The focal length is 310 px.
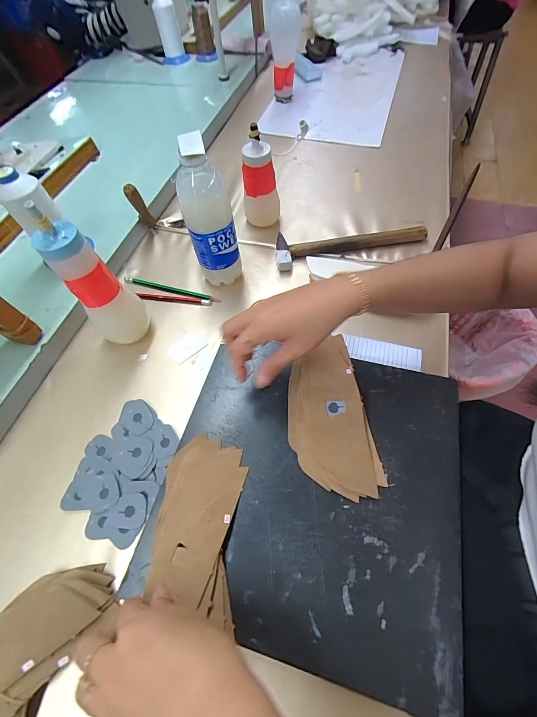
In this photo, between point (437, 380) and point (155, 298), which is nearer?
point (437, 380)

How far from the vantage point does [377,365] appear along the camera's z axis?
0.390 m

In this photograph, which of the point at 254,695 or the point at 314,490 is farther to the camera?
the point at 314,490

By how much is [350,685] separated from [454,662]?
0.088 meters

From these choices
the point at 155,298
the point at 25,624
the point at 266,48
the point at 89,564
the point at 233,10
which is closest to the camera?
the point at 25,624

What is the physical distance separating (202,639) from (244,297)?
39.5cm

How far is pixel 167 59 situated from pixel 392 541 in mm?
1260

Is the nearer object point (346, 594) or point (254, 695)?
point (254, 695)

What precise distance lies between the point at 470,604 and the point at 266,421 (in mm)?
265

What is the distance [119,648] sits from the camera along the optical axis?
0.676 feet

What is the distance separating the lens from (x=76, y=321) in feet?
1.543

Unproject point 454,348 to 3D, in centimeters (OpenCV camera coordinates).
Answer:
(60.5, -3.3, 99.8)

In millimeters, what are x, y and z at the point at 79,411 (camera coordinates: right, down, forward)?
(-245, 69, 410)

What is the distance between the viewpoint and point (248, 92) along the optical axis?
80.0cm

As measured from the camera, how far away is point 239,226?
0.573 meters

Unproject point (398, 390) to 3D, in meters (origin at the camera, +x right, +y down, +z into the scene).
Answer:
(0.157, 0.038, 0.373)

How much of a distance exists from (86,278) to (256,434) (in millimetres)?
262

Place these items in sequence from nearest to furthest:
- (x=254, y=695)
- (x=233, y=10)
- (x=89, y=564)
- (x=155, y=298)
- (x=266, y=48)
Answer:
(x=254, y=695) → (x=89, y=564) → (x=155, y=298) → (x=266, y=48) → (x=233, y=10)

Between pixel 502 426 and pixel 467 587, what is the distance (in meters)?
0.194

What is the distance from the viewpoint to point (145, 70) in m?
0.881

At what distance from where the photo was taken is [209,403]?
382 millimetres

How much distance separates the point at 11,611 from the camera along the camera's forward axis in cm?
28.7

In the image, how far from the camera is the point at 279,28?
687 mm
